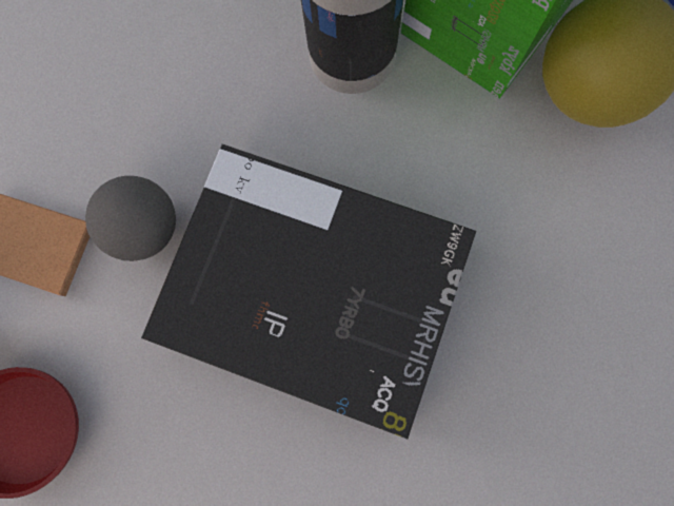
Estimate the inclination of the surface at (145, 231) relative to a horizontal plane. Approximately 49 deg.
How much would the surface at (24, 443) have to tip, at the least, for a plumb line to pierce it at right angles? Approximately 0 deg.
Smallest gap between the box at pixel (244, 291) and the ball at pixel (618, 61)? Approximately 7.8 centimeters.
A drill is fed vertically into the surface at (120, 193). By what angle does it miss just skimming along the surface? Approximately 69 deg.
